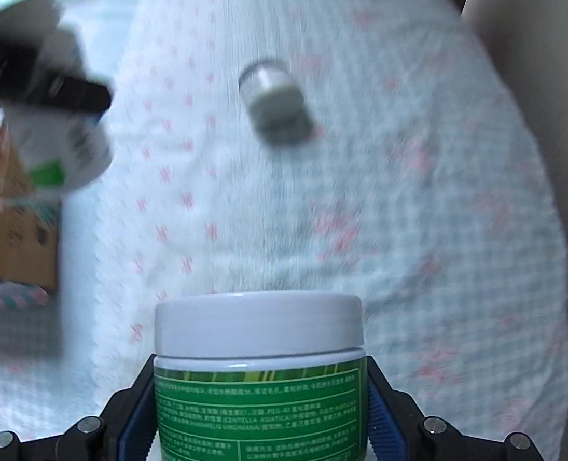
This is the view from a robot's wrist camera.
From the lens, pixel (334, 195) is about 0.248 metres away.
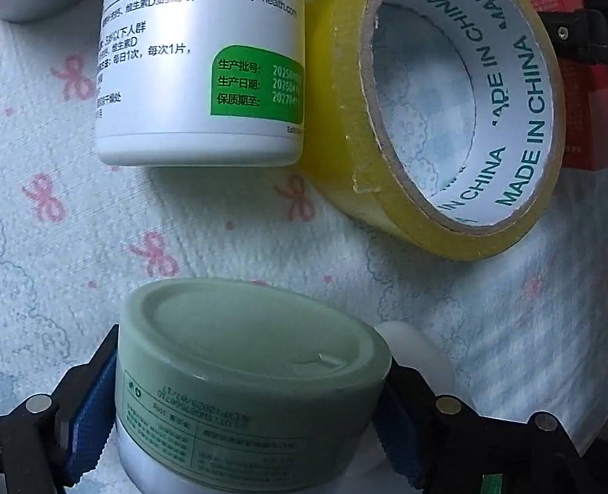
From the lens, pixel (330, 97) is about 0.088 metres away.
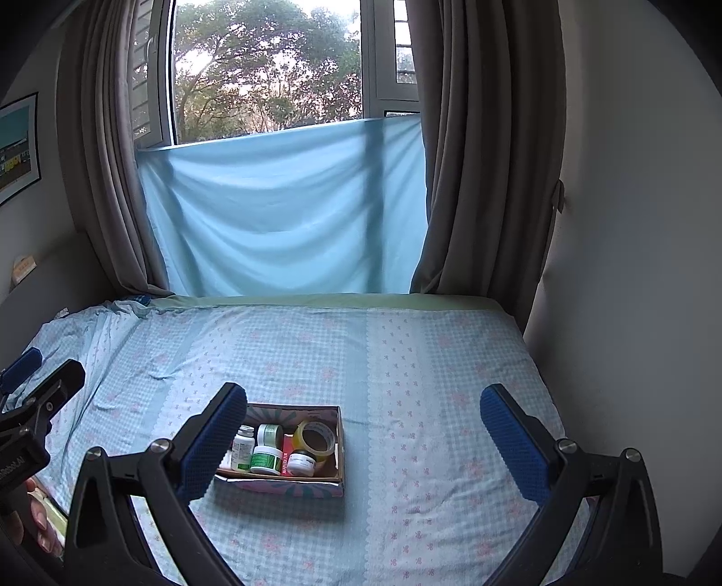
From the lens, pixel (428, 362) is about 0.666 metres away.
